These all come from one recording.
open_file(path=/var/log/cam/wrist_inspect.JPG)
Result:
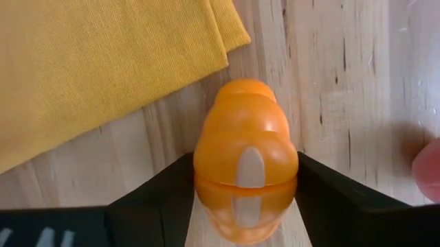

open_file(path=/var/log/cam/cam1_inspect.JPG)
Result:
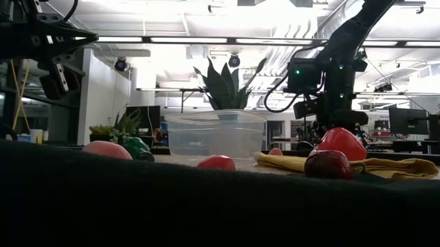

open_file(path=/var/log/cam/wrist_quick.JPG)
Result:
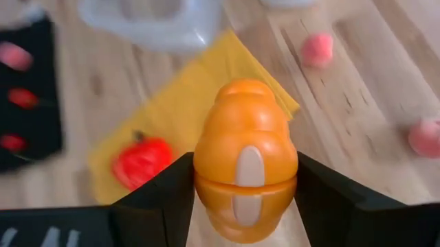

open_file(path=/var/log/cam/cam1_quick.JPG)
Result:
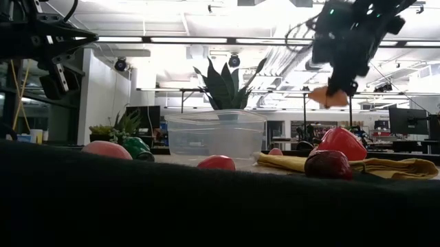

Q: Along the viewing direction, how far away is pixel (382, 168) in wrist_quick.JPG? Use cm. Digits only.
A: 19.7
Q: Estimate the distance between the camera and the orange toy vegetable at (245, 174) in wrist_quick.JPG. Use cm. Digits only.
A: 7.9
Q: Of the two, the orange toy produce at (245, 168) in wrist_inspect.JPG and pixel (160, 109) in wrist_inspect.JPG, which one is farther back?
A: pixel (160, 109) in wrist_inspect.JPG
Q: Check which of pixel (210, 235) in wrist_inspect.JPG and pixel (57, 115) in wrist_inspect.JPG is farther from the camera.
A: pixel (210, 235) in wrist_inspect.JPG
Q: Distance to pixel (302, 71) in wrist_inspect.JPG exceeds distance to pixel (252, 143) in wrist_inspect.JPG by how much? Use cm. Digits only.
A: 2.3
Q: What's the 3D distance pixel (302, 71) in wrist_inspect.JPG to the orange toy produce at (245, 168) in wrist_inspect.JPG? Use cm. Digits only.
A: 5.4
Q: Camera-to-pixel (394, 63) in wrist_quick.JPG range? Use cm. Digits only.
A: 20.5
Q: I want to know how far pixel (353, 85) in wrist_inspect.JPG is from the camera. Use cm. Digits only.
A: 10.3
